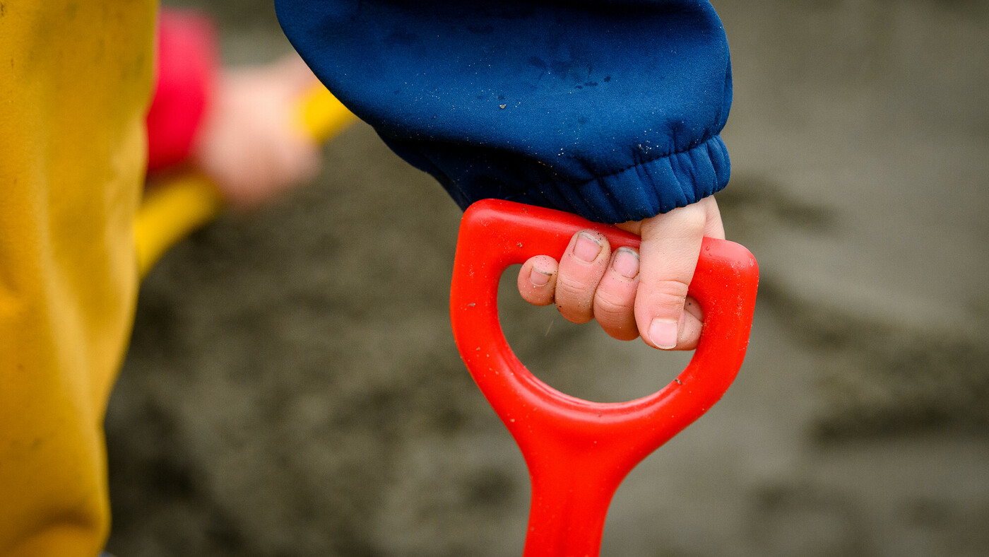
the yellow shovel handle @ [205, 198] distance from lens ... 54 centimeters.
